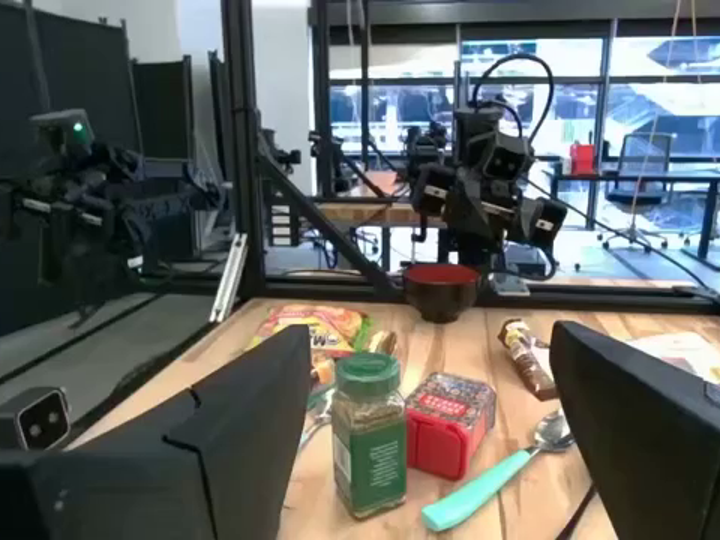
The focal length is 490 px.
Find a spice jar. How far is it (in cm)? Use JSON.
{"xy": [369, 425], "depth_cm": 31.9}
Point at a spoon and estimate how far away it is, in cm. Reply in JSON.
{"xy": [459, 504], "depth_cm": 33.7}
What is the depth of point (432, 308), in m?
0.686
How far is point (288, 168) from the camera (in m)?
2.161
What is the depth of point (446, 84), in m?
4.597
